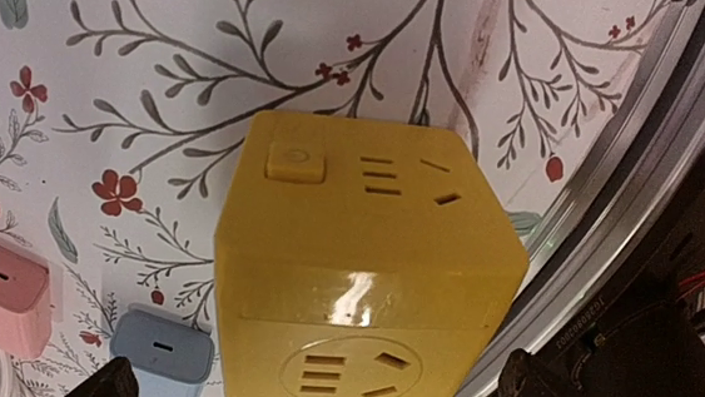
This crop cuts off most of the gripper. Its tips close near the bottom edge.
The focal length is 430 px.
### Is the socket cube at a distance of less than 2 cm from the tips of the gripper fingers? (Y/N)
N

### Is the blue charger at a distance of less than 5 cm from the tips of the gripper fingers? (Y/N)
N

